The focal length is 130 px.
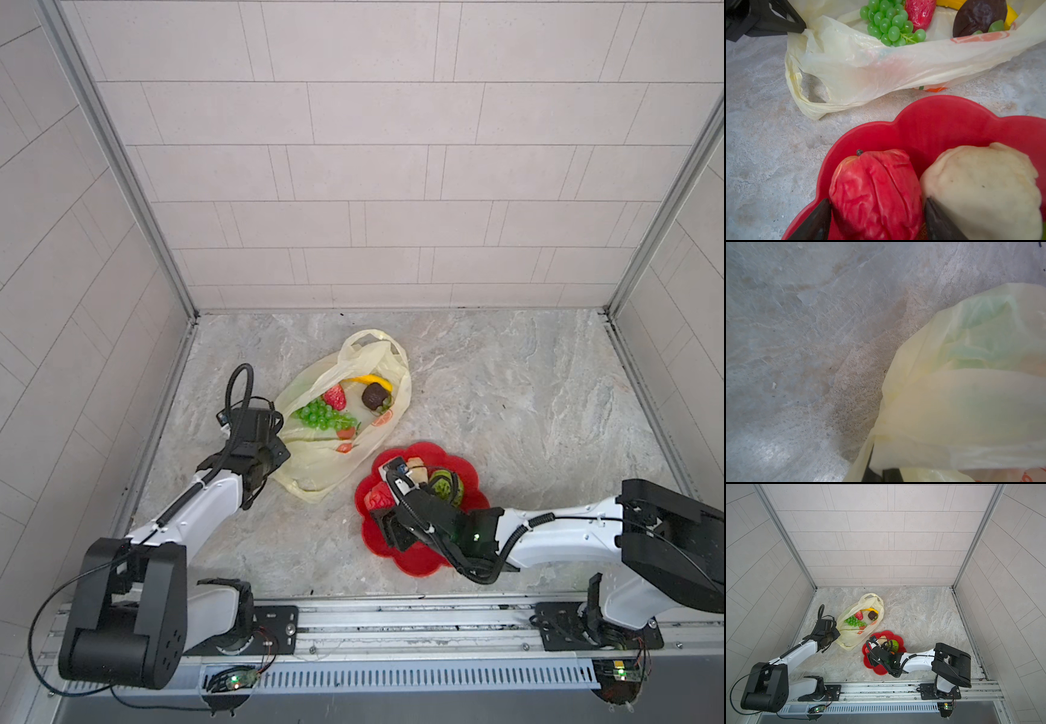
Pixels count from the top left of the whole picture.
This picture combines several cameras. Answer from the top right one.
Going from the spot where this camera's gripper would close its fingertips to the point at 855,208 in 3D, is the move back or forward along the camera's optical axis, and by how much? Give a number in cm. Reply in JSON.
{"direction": "back", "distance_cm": 1.7}

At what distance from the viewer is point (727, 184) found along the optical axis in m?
0.163

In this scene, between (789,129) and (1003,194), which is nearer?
(1003,194)

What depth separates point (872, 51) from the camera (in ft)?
0.417

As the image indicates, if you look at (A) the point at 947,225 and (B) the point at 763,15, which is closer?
(A) the point at 947,225

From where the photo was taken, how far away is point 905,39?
0.742 feet

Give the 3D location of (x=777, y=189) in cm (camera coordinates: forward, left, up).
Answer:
(15.5, 13.6, -8.1)

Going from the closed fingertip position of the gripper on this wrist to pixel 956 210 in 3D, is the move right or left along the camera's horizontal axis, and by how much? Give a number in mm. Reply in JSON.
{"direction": "right", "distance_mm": 51}

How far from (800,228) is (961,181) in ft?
0.313

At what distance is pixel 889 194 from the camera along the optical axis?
77mm

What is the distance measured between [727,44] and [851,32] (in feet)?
1.305

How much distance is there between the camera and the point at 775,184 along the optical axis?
0.517 feet

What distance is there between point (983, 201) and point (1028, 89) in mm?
184

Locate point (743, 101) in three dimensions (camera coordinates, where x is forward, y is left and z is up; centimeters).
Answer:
(22.8, 25.7, 3.1)

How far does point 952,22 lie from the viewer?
26.1cm

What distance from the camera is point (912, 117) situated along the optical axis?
0.132 meters

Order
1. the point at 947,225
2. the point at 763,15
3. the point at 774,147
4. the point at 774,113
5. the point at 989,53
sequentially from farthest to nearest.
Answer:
1. the point at 774,113
2. the point at 774,147
3. the point at 763,15
4. the point at 989,53
5. the point at 947,225

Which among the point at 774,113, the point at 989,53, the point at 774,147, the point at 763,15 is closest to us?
the point at 989,53

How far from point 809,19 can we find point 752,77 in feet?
0.544

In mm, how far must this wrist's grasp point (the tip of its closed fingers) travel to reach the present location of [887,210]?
22

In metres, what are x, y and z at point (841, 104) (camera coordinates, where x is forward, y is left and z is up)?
(0.168, 0.056, 0.018)

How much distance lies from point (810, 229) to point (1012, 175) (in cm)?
11.7

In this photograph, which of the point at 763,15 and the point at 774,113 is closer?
the point at 763,15

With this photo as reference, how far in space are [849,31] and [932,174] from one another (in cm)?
16.1

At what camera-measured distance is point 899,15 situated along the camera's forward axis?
22.2 centimetres

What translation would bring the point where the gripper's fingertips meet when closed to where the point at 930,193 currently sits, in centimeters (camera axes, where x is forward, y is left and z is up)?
(0.2, -3.8, 0.9)

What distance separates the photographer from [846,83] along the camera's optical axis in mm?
149
